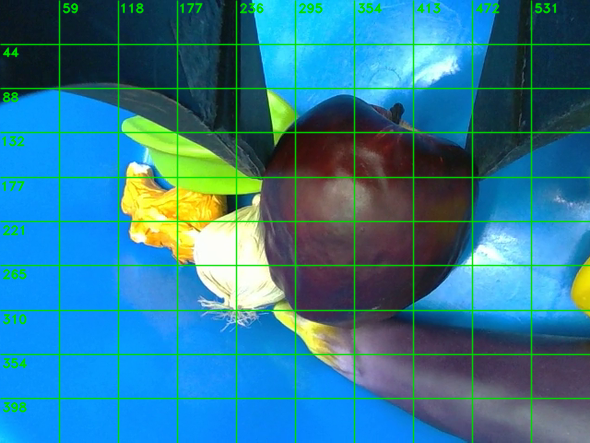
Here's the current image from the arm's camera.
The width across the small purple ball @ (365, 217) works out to 3 inches.
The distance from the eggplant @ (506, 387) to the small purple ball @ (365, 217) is 3 inches.
